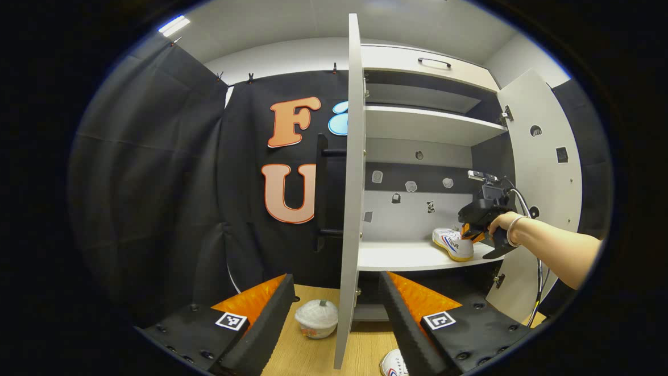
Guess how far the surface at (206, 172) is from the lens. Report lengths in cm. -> 71.3
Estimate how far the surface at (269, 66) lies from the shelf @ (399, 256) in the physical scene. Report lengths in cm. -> 130.4
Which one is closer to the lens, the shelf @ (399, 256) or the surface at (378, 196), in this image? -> shelf @ (399, 256)
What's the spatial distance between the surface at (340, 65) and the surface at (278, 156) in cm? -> 71.5
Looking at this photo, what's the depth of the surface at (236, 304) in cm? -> 8.0
